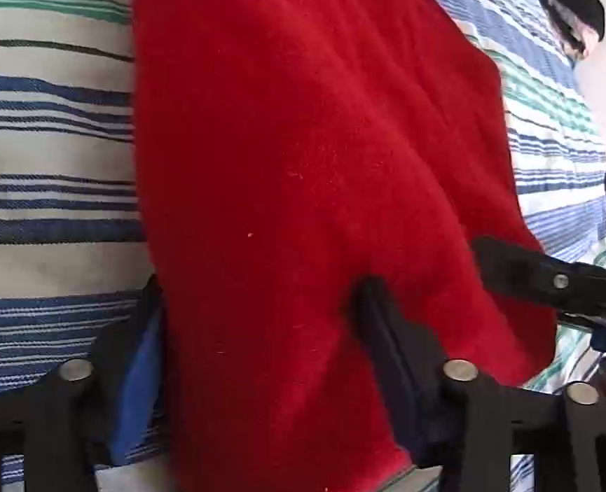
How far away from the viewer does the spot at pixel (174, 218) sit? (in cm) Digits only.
9
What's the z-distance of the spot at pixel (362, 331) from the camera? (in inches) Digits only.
4
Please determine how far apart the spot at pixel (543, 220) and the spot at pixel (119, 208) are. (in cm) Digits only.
27
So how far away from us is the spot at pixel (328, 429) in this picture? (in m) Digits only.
0.10
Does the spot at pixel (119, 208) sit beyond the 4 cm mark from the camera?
Yes
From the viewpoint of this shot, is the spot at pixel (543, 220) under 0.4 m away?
Yes
